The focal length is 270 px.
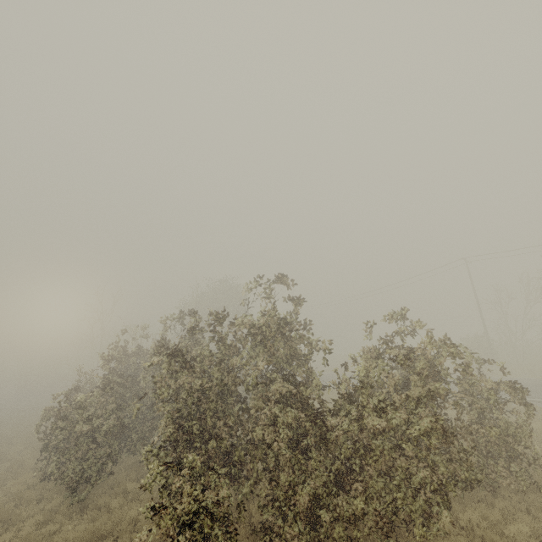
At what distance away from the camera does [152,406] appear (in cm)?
1194

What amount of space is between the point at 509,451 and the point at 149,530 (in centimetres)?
994

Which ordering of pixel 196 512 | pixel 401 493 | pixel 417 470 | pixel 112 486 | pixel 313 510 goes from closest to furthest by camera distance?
pixel 196 512, pixel 401 493, pixel 417 470, pixel 313 510, pixel 112 486

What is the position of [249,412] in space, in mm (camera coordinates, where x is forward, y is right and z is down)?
(9000, -717, 4711)

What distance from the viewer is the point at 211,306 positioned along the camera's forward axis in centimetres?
3406

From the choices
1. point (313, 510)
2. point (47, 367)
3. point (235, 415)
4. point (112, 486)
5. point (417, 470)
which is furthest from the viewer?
point (47, 367)

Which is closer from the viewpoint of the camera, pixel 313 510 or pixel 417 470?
pixel 417 470

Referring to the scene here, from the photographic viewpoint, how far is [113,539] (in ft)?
27.8

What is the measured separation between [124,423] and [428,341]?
13.7m

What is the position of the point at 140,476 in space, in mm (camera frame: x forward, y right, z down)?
(12023, -5805, 9112)

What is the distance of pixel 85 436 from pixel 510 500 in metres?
14.8

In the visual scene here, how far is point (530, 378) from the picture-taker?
70.6 ft

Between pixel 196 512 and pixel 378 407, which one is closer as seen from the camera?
pixel 196 512

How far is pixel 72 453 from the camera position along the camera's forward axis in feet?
33.9

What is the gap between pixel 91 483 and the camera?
10258 mm

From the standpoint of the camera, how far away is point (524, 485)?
292 inches

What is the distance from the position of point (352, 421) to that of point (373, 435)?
62cm

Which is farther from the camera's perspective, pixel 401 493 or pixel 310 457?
pixel 310 457

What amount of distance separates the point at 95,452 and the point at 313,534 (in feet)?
31.9

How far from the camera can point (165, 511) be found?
4457 millimetres

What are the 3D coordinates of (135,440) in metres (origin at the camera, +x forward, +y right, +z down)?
(12.39, -6.21, 7.76)

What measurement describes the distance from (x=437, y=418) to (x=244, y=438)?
6394mm
